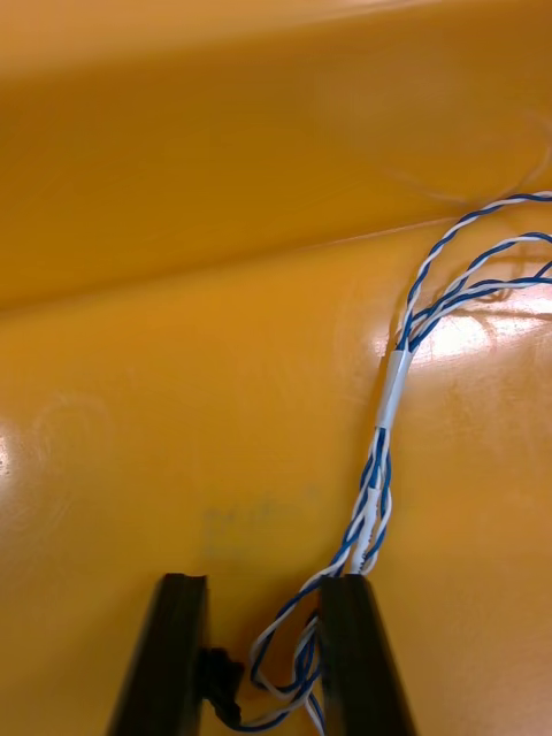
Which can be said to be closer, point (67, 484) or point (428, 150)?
point (428, 150)

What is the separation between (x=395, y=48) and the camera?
6.1 centimetres

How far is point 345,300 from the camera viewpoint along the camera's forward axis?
11.7 cm

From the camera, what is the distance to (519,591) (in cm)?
11.1

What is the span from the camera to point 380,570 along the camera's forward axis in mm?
109

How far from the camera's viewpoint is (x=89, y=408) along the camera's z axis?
0.358 ft

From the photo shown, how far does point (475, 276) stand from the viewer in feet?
0.39

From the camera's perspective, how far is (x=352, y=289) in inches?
4.61

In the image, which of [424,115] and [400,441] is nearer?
[424,115]

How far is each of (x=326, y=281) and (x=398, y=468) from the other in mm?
51

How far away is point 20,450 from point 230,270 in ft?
0.22

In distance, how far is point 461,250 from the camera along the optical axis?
0.394 ft

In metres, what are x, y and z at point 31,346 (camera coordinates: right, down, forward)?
(-0.057, -0.005, 0.110)

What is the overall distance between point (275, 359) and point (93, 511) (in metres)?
0.06

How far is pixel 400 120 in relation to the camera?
76 mm

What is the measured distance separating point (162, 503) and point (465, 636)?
0.262 ft

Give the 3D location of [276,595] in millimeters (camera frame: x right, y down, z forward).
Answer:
(2, 54, 107)

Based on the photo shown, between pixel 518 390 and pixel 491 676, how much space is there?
0.07 metres

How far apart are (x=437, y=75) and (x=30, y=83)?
0.185 feet

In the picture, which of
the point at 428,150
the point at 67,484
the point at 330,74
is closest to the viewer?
the point at 330,74

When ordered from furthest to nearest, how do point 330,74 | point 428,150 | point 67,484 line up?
point 67,484 > point 428,150 > point 330,74

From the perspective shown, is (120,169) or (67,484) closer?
(120,169)

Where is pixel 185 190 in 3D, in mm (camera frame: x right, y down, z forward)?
(-14, -32, 81)
